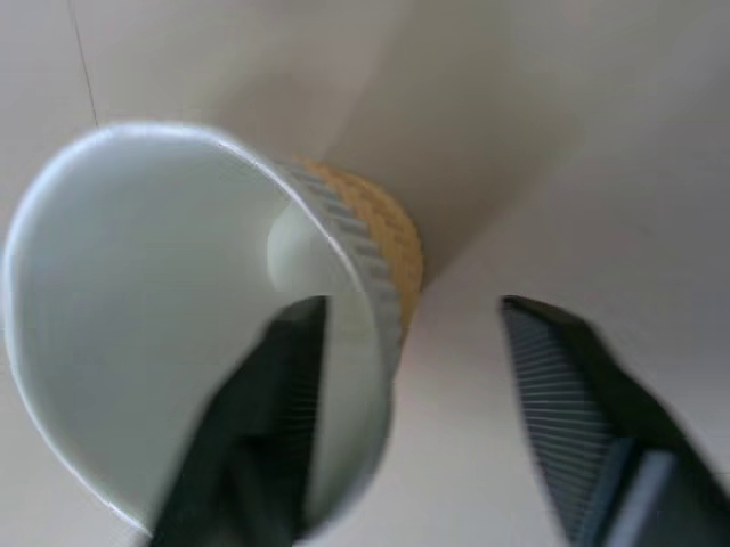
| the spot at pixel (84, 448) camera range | 0.100 m. |
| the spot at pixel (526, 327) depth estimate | 0.090 m. |
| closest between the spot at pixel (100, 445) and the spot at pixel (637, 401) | The spot at pixel (637, 401). |
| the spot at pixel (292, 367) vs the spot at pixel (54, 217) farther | The spot at pixel (54, 217). |
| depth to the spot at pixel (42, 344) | 0.102 m. |
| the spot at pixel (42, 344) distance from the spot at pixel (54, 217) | 0.029 m. |
